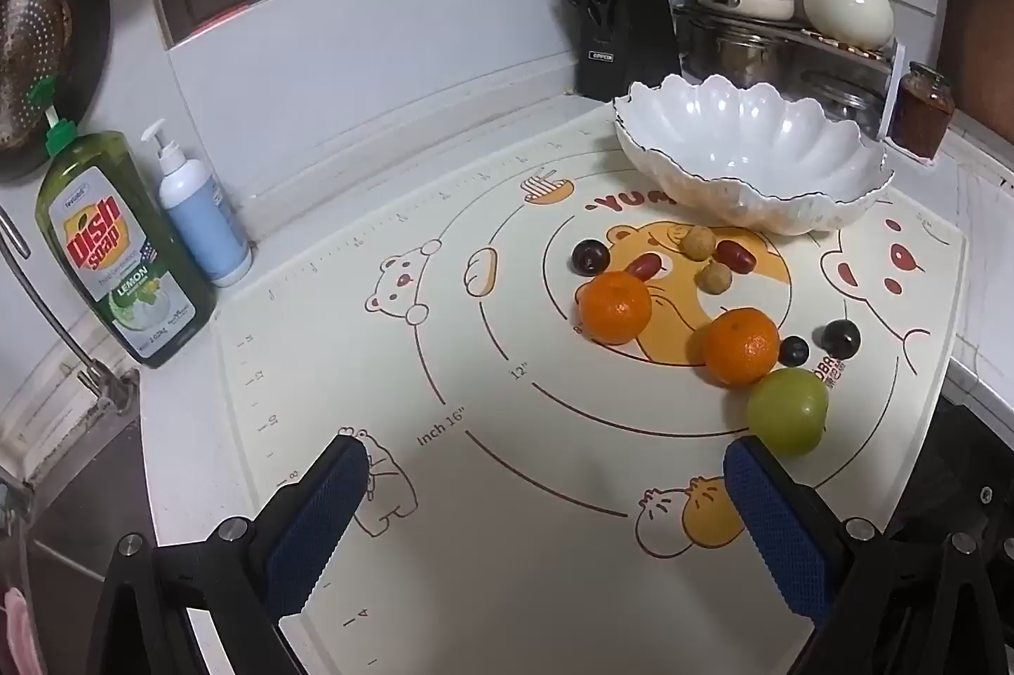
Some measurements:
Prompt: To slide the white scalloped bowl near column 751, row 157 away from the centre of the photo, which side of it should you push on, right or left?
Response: left

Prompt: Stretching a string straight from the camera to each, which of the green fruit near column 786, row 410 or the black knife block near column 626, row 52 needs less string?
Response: the green fruit

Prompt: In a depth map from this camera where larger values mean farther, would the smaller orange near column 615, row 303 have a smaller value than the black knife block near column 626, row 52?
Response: yes

